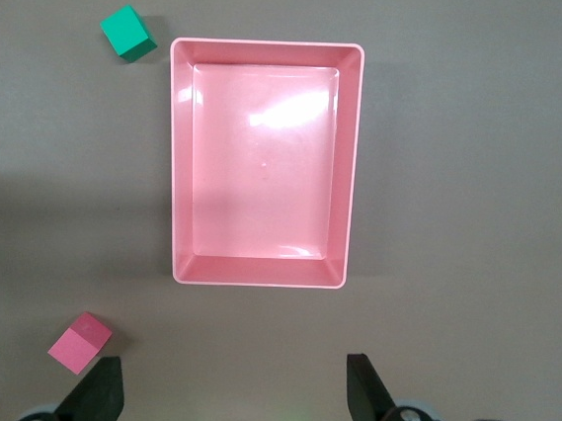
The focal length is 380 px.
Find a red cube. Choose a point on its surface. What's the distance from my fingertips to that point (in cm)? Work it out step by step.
Where the fingertips would meet: at (234, 360), depth ≈ 16.4 cm
Red cube: at (80, 343), depth ≈ 60.0 cm
Forward = object depth - fingertip depth = 60.0 - 16.4 = 43.6 cm
Right of the fingertips ≈ -27.3 cm
Down from the fingertips ≈ 13.4 cm
Total distance = sqrt(forward^2 + right^2 + down^2) = sqrt(43.6^2 + (-27.3)^2 + 13.4^2) = 53.2 cm
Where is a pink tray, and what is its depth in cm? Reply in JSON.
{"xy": [349, 170], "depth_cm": 51.6}
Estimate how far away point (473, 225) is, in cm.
61.5
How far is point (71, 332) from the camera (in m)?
0.603
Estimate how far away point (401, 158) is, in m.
0.593
